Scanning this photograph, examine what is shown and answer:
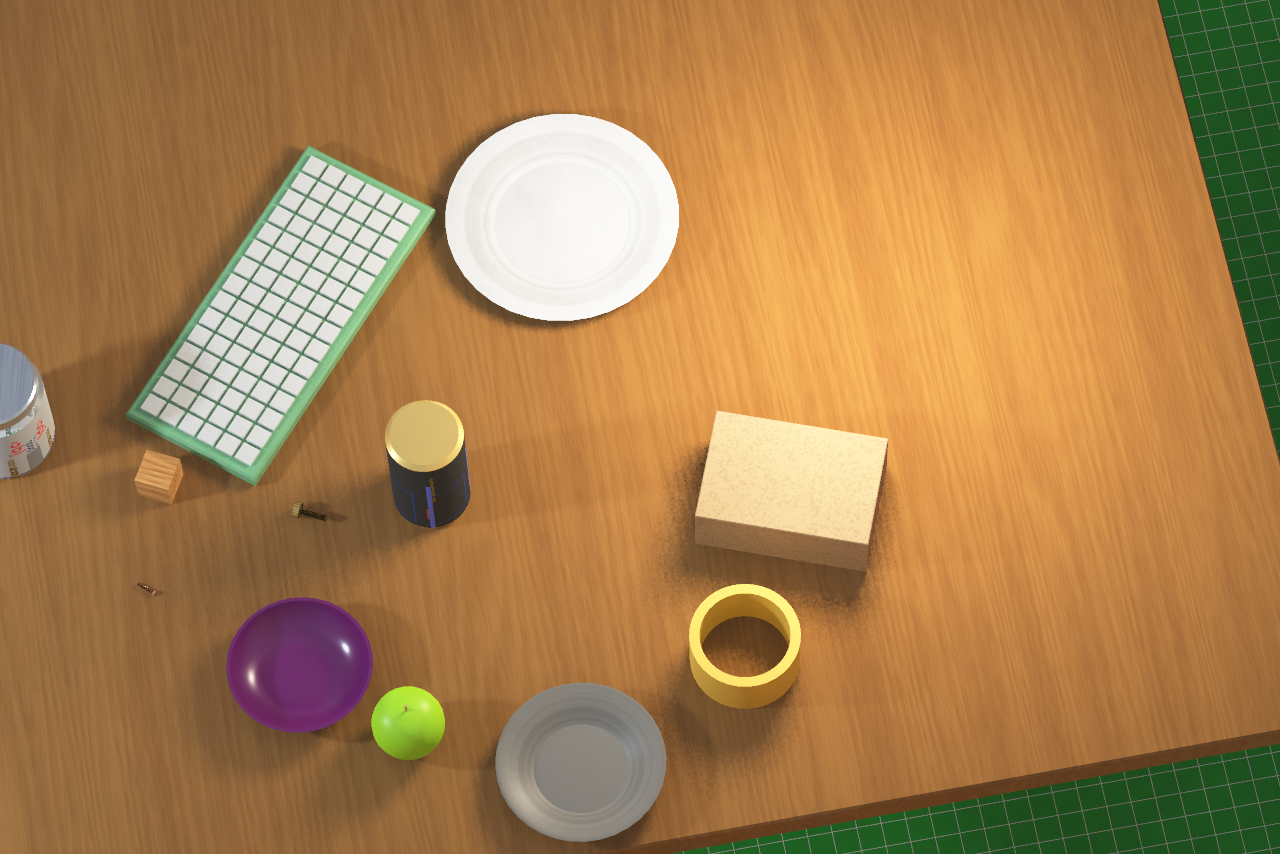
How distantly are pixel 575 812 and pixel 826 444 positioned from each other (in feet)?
1.25

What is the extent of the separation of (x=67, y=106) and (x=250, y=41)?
0.567 feet

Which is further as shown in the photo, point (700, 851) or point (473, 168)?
point (700, 851)

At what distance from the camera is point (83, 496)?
443.9 centimetres

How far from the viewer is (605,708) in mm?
4332

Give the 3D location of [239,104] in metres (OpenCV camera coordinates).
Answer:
(-0.355, -0.286, 4.601)

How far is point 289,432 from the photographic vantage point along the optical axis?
445.5 centimetres

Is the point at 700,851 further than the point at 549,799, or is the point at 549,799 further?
the point at 700,851

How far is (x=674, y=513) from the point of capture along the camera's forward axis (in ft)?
14.51

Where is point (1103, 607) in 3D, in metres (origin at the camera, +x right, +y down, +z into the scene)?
(0.391, 0.152, 4.376)

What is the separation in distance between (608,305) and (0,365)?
52.7 centimetres

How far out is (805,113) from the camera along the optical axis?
15.047 feet

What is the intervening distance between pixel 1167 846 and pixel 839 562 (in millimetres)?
868

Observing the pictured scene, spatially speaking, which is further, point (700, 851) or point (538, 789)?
point (700, 851)

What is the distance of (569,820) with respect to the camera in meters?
4.29

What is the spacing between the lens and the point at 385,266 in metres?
4.51

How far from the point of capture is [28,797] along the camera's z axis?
14.177 ft
